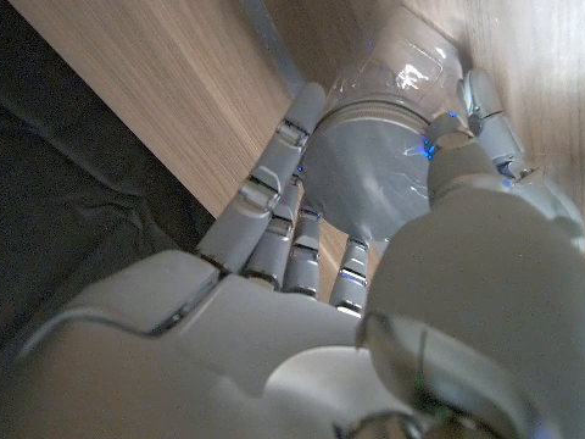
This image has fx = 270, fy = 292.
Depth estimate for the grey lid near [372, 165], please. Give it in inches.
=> about 4.8 in
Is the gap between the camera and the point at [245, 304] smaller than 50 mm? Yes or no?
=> no
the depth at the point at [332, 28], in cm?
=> about 20.4 cm
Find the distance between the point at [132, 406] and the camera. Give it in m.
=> about 0.048 m
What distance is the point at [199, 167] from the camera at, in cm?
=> about 31.9 cm
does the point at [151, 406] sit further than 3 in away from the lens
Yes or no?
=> no
